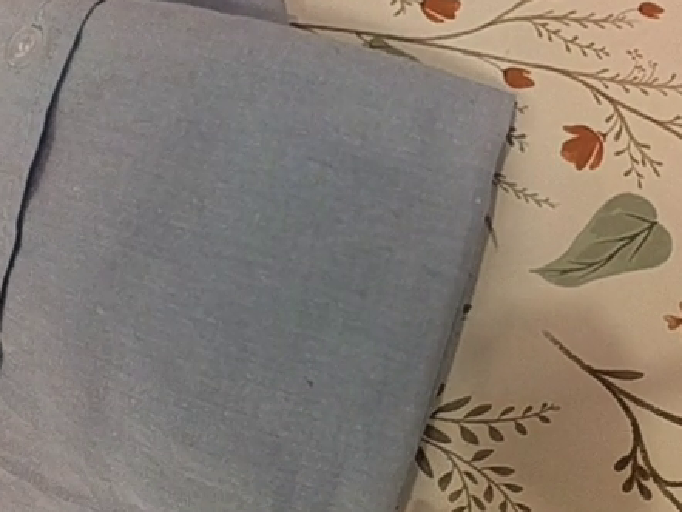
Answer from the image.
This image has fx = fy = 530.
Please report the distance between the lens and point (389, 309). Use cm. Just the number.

12.1

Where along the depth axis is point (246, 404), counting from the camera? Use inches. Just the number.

4.9

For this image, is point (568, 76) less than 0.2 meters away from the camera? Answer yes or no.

Yes.

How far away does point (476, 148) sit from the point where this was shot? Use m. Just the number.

0.119

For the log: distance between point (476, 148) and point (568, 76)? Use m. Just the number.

0.033

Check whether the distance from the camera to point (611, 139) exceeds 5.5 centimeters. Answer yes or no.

Yes.

